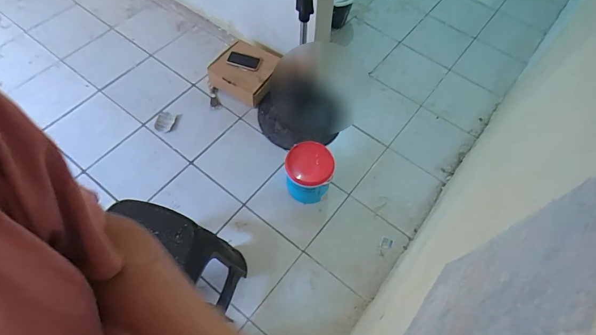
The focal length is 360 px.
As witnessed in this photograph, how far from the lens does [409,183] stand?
147.8 cm

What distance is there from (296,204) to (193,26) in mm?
1020

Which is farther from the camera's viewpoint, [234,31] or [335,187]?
[234,31]

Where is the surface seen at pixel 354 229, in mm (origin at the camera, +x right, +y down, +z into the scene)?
(218, 243, 1374)

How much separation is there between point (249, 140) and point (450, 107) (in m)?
0.929

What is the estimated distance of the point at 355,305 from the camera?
1.235 m

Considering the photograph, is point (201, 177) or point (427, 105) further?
point (427, 105)

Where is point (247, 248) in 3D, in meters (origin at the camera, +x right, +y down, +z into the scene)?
(-0.190, 0.304, 1.338)

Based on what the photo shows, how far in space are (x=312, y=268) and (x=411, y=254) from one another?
371mm

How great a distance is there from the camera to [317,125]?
5.081 ft

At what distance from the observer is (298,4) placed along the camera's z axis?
1.155 meters

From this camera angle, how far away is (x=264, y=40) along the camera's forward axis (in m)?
1.730

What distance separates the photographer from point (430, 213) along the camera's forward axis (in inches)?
54.82

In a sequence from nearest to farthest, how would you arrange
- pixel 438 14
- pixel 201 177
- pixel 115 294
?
pixel 115 294 < pixel 201 177 < pixel 438 14

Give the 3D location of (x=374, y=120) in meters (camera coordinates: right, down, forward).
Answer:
(0.345, -0.210, 1.585)

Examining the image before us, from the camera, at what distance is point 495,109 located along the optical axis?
161.0 centimetres

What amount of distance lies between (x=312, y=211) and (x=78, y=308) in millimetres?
1155

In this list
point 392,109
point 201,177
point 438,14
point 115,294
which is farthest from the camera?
point 438,14

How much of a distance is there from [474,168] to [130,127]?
1467 mm

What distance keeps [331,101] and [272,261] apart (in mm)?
740

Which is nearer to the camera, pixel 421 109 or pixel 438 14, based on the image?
pixel 421 109

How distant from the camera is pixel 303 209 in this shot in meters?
1.401

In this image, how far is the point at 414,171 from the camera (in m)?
1.503
